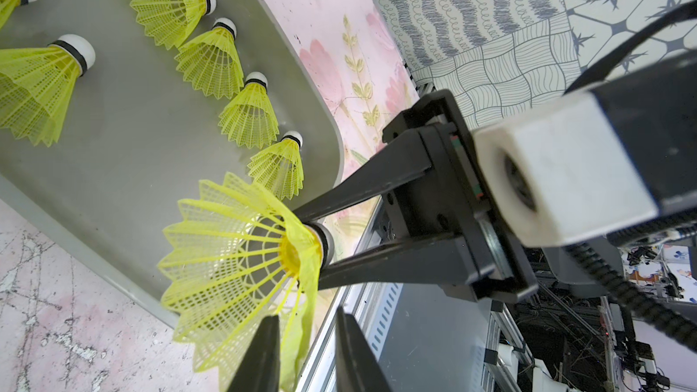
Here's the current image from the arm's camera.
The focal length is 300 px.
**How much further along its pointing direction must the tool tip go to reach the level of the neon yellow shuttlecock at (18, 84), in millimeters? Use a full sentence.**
Looking down the gripper's axis, the fingertips are behind the neon yellow shuttlecock at (18, 84) by 112 millimeters.

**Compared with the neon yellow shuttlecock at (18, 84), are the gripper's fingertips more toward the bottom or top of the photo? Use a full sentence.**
The gripper's fingertips are closer to the bottom edge than the neon yellow shuttlecock at (18, 84).

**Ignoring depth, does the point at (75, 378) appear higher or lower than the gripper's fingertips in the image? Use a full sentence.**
The point at (75, 378) is lower in the image.

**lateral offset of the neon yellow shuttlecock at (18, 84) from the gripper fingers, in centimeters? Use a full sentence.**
The side offset from the fingertips to the neon yellow shuttlecock at (18, 84) works out to 17.0 centimeters to the left.

